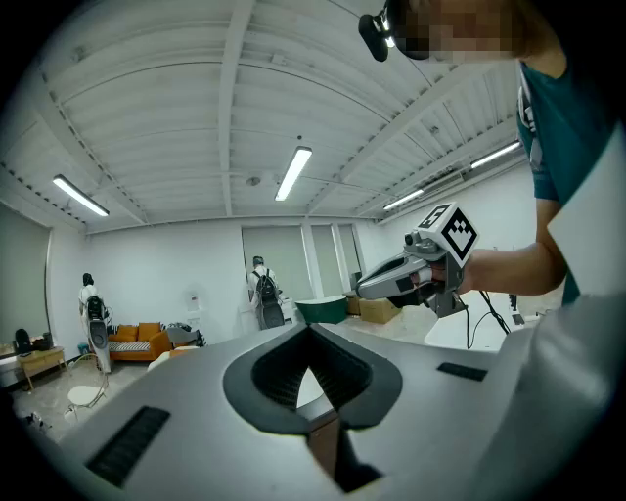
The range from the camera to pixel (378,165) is 246.5 cm.
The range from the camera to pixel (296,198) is 328.9 cm.
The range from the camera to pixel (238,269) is 305.7 cm.
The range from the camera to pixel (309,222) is 412.7 cm.
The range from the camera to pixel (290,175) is 191.0 cm.
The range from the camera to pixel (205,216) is 274.5 cm.
